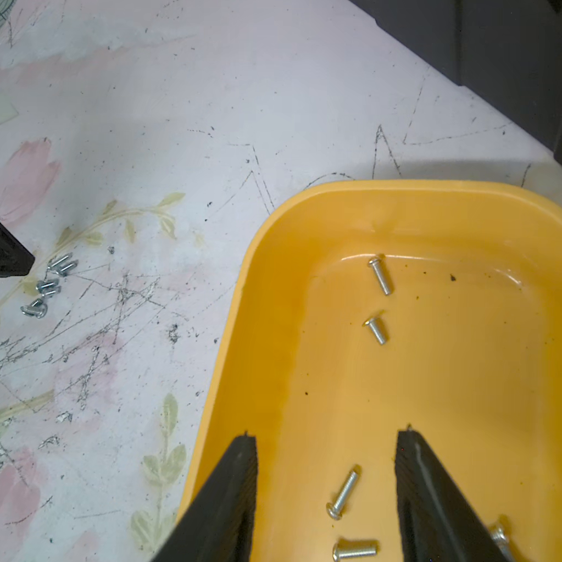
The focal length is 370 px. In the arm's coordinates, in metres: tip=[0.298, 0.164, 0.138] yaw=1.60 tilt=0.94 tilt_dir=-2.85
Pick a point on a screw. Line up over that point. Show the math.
Screw: at (335, 505)
Going straight down, the gripper lands at: (399, 439)
Error right in the picture ≈ -0.035 m
Error up in the picture ≈ -0.029 m
Picture right, in the arm's axes = (cos(yaw), sin(yaw)) = (cos(1.60), sin(1.60)) = (-0.029, 1.000)
Picture up, in the arm's axes = (-sin(yaw), cos(yaw)) = (-1.000, -0.029)
Move = error right × picture right + error up × picture up = -0.035 × (-0.029, 1.000) + (-0.029) × (-1.000, -0.029) = (0.030, -0.034) m
New position = tip + move = (0.298, 0.164) + (0.030, -0.034) = (0.328, 0.130) m
Distance to move = √(0.030² + (-0.034)²) = 0.045 m
Lined up before the move (within 0.02 m)? 0.045 ≥ 0.02, so no
